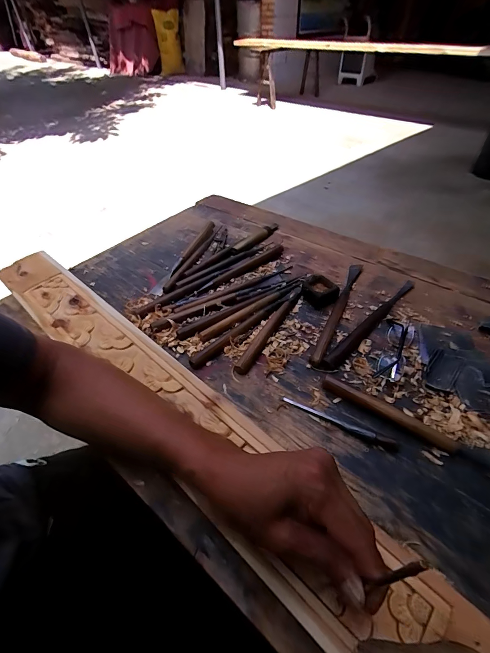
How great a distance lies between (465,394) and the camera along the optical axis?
39.8 cm

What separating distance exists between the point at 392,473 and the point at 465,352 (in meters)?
0.221

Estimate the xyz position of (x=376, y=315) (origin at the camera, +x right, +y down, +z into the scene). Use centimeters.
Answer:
(21.3, -1.8, 51.3)

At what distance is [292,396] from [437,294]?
0.332m

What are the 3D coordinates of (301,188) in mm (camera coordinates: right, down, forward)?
(375, -917, 2114)

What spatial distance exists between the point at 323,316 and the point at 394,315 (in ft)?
0.367

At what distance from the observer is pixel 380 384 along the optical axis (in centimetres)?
41.9

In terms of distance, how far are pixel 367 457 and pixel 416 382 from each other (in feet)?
0.426

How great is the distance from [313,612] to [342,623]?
21 millimetres

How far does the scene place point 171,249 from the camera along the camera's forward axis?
2.291ft

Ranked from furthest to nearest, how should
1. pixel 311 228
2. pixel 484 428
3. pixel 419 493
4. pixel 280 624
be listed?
pixel 311 228
pixel 484 428
pixel 419 493
pixel 280 624

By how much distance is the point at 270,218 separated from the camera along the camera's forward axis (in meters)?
0.758

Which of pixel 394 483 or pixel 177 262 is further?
pixel 177 262

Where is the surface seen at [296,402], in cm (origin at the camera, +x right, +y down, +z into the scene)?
(6.6, 9.6, 40.3)

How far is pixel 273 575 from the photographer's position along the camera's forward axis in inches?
10.28

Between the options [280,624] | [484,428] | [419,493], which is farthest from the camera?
[484,428]

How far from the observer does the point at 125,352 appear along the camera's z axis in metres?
0.445

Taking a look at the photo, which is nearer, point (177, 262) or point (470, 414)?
point (470, 414)

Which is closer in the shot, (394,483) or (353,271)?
(394,483)

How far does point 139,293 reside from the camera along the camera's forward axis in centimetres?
59.2

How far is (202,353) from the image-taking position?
1.521ft

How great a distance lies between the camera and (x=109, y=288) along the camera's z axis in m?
0.607

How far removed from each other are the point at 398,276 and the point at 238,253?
30.8 centimetres
